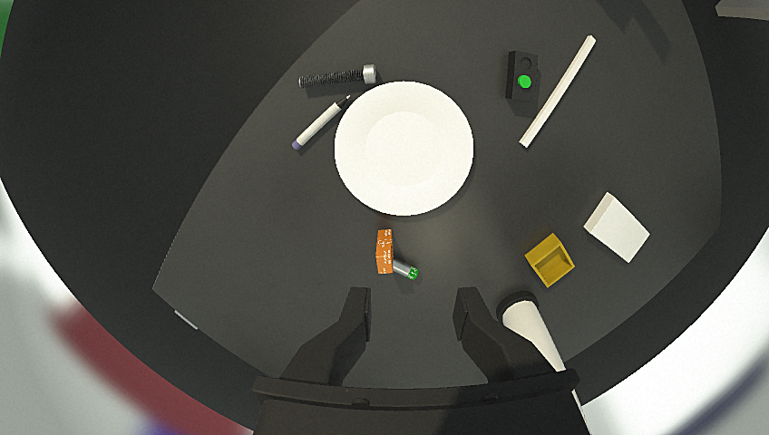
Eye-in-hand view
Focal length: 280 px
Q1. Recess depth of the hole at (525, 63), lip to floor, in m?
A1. ~0.003 metres.

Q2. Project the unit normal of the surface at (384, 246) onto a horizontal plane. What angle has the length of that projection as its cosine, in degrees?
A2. ~0°.

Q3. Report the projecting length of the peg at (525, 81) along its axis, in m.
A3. ~0.006 metres.

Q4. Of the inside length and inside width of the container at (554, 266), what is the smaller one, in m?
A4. ~0.055 metres.

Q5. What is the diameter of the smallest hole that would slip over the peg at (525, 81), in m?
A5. ~0.017 metres.

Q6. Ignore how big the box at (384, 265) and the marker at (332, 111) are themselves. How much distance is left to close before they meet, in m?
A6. ~0.170 metres.

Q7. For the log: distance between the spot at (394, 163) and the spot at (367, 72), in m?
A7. ~0.128 metres.

